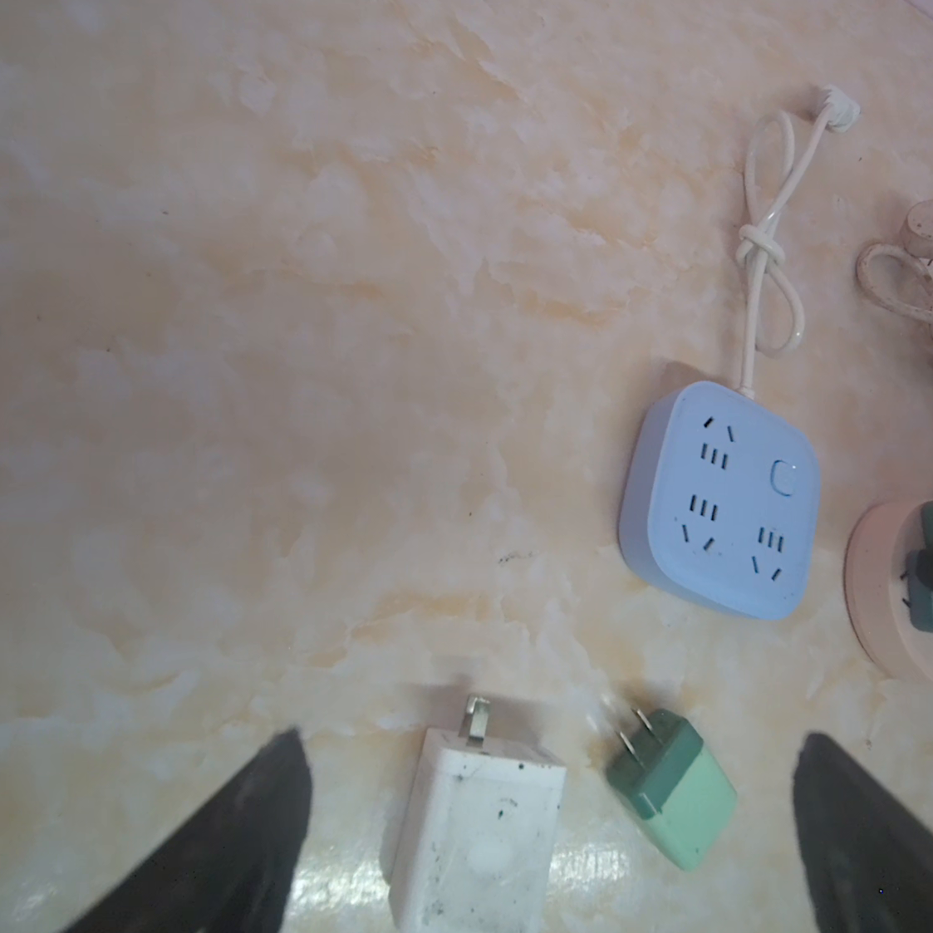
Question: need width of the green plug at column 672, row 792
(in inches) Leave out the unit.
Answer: 1.6

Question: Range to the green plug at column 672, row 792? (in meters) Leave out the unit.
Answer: 0.238

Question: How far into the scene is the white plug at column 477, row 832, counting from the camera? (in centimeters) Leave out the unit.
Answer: 20.1

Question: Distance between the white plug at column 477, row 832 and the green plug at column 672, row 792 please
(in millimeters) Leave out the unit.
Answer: 87

